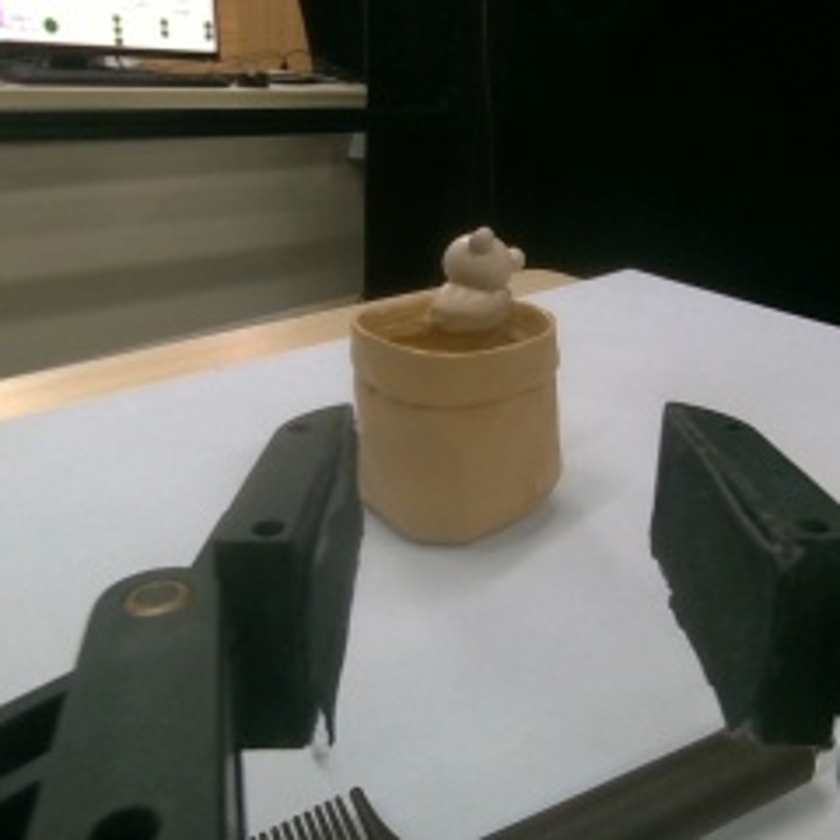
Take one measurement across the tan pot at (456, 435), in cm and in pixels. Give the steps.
Physical size: about 8.1 cm
Edges: (455, 337), (455, 540)
Apparent size = 540 - 337 = 203 px
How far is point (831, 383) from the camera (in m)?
0.454
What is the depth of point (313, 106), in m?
1.266
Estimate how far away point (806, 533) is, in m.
0.071
